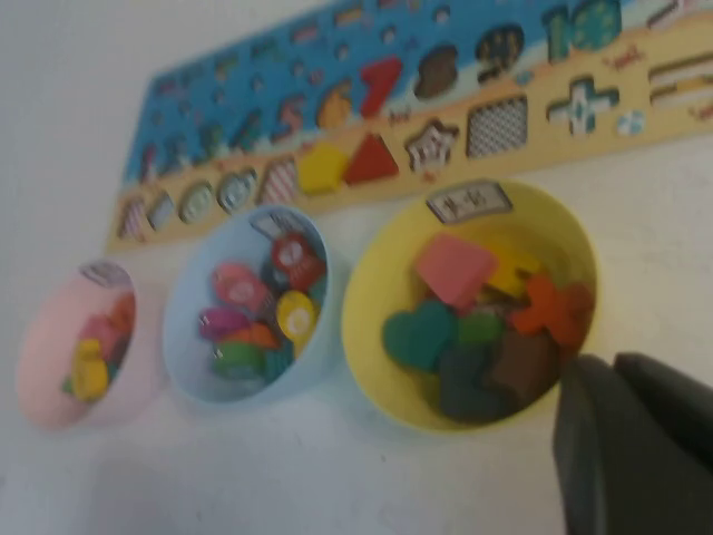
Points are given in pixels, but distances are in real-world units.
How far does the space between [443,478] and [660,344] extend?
4.38 inches

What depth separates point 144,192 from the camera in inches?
21.33

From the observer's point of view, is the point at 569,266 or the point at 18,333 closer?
the point at 569,266

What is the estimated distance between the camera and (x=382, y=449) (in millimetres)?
335

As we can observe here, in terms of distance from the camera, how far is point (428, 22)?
41.1cm

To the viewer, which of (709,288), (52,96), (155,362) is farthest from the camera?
(52,96)

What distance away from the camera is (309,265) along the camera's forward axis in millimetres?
380

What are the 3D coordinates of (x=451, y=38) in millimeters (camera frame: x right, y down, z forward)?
(61, -139, 396)

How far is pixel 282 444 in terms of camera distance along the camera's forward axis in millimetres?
373

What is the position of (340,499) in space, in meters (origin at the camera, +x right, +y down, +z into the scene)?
(-0.004, 0.113, 0.340)

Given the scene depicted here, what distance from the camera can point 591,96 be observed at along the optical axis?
332mm

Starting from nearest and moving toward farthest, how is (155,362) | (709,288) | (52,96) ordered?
1. (709,288)
2. (155,362)
3. (52,96)

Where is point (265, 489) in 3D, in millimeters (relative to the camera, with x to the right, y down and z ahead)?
(-45, 117, 369)

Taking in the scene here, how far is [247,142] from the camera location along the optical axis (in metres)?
0.48

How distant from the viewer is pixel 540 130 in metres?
0.34

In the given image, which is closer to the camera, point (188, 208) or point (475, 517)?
point (475, 517)

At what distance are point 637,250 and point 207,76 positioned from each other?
37.1cm

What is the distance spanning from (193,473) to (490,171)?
245 mm

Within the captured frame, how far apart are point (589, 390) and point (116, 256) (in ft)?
1.61

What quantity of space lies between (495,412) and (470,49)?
214 millimetres

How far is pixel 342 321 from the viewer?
0.32 m

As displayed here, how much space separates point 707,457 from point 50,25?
2.745 ft

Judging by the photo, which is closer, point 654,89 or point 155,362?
point 654,89
